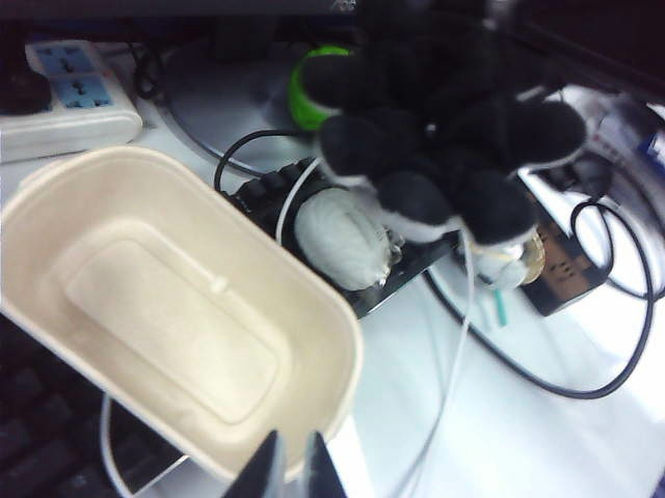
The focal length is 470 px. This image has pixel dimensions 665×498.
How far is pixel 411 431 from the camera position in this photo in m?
0.336

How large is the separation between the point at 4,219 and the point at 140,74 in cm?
27.0

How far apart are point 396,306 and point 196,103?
0.831 feet

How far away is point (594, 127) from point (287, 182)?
1.718ft

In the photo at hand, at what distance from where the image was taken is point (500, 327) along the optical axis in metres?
0.424

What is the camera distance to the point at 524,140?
13.5 cm

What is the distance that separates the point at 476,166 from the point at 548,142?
2.0cm

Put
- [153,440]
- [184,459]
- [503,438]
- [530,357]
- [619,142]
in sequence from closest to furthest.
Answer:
[153,440]
[184,459]
[503,438]
[530,357]
[619,142]

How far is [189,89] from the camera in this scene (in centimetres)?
43.2

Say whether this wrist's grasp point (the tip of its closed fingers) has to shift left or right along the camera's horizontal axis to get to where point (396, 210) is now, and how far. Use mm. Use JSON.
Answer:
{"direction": "right", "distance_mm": 25}

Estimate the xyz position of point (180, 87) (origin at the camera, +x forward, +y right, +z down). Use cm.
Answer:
(42.8, -14.5, -14.7)

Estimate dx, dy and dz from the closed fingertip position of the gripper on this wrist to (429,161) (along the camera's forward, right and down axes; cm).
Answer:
(4.8, 3.6, -6.5)

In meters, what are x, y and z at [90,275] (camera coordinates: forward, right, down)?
(0.257, -0.136, 0.014)

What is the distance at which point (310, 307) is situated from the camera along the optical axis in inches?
10.84

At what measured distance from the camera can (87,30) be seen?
0.412m

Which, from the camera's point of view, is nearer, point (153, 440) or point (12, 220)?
point (12, 220)

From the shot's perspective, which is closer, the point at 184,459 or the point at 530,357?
the point at 184,459

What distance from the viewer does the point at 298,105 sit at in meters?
0.418

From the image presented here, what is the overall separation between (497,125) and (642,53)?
2.22 inches

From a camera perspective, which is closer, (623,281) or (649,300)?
(649,300)

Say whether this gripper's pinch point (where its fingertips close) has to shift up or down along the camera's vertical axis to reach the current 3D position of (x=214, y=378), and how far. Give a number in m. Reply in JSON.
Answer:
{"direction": "down", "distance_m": 0.033}

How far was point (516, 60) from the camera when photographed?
14.7 centimetres

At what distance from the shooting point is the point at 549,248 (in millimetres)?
459

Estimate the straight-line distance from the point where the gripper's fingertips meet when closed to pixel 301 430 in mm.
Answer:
161

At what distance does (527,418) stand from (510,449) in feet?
0.111

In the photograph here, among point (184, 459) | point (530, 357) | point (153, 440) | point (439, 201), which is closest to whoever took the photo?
point (439, 201)

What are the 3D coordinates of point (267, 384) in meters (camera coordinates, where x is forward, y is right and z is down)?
(0.273, -0.043, 0.077)
